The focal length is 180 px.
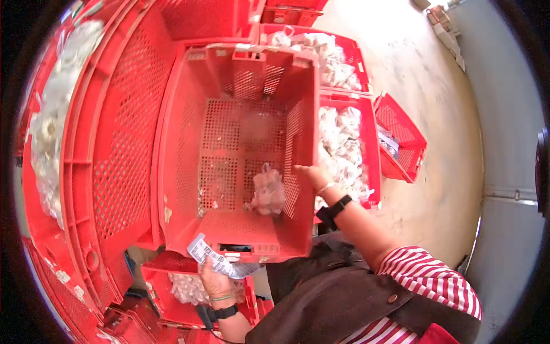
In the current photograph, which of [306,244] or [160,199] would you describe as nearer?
[160,199]

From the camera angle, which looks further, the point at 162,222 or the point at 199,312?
the point at 162,222

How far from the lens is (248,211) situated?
27.95 inches

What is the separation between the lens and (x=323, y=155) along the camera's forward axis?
0.822 meters

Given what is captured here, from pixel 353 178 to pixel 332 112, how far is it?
35.0 centimetres

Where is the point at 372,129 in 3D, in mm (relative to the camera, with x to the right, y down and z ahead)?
(491, -234, 833)

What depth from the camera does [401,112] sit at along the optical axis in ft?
3.432

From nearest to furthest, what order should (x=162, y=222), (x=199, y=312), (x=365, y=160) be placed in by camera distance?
(x=199, y=312) < (x=162, y=222) < (x=365, y=160)

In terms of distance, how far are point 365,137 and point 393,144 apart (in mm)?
571

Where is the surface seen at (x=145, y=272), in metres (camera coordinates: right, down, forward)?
(-0.743, 0.541, 0.624)

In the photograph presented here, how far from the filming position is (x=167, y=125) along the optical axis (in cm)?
37.1

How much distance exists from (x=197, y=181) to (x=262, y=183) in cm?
27.3

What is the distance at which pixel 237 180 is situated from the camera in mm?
720

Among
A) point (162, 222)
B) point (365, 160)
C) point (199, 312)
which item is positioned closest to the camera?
point (199, 312)

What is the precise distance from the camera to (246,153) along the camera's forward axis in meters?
0.727

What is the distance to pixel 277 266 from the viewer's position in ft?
1.988

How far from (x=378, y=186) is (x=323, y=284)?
741 mm

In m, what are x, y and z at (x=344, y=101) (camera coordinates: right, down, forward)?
(0.322, -0.370, 0.808)

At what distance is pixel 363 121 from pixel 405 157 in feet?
2.267

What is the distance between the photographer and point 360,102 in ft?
2.658

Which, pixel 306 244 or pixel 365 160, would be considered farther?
pixel 365 160

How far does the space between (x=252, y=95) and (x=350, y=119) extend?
491 mm

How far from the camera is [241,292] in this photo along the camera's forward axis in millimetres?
850
